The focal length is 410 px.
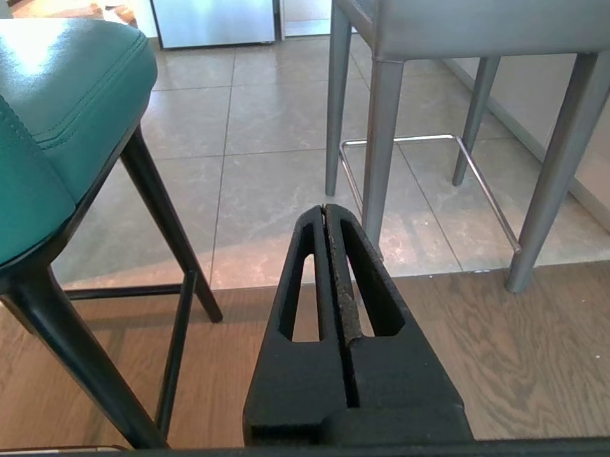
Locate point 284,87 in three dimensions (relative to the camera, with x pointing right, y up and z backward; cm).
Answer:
(-9.3, 64.2, -186.2)

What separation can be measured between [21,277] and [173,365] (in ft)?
1.217

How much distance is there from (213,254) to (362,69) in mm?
1356

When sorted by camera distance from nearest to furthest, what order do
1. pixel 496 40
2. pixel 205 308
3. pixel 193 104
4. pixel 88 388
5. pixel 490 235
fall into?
pixel 88 388
pixel 496 40
pixel 205 308
pixel 490 235
pixel 193 104

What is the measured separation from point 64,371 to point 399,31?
34.77 inches

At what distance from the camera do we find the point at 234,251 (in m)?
1.076

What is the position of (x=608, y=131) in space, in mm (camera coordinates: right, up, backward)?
(733, 234, -996)

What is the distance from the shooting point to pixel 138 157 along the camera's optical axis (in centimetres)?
55.4

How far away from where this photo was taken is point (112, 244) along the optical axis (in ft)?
3.606

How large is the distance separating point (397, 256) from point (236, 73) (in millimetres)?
1387

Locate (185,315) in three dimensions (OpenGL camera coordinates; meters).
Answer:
(-0.204, -0.149, -0.695)

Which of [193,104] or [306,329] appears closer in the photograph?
[306,329]

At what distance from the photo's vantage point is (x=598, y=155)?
1032 millimetres

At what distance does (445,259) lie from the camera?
104.2 cm

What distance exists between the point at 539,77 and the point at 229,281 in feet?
3.590

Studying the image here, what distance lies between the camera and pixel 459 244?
1.085m

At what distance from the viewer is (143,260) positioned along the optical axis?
3.456ft

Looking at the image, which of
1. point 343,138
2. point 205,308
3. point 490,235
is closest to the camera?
point 205,308

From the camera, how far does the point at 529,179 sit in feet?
4.261

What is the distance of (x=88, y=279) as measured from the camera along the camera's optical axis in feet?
3.298

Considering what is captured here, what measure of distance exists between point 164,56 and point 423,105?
142.2 cm

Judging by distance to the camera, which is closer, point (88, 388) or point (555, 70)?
point (88, 388)

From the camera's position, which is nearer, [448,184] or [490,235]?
[490,235]
